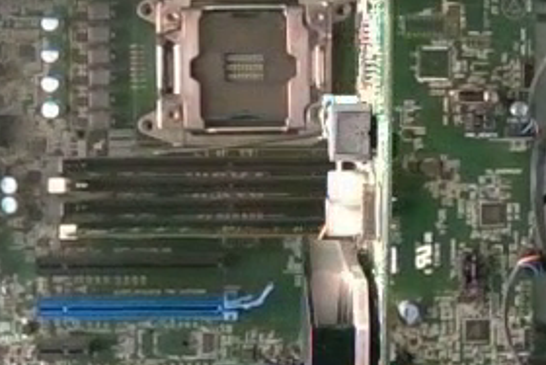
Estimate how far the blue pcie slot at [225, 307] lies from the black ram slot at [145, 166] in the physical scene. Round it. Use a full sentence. The direct distance between the black ram slot at [145, 166] and the blue pcie slot at [225, 307] works out to 8cm.
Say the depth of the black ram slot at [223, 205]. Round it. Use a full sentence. The depth of the black ram slot at [223, 205] is 37cm.
